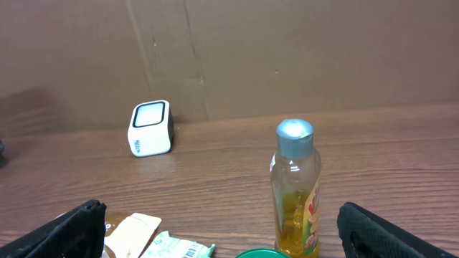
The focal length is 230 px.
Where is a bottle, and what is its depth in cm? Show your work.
Location: (295, 162)
Edges: (272, 188), (318, 188)
Size in the image = 318 - 272 = 46 px
Physical size ≈ 4.2 cm
Distance = focal length * physical size / size in the image = 230 * 4.2 / 46 = 21.0 cm
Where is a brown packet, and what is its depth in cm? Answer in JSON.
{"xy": [130, 228], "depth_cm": 31.0}
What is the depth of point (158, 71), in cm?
61.7
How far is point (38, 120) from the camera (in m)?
0.759
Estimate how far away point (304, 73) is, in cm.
56.1
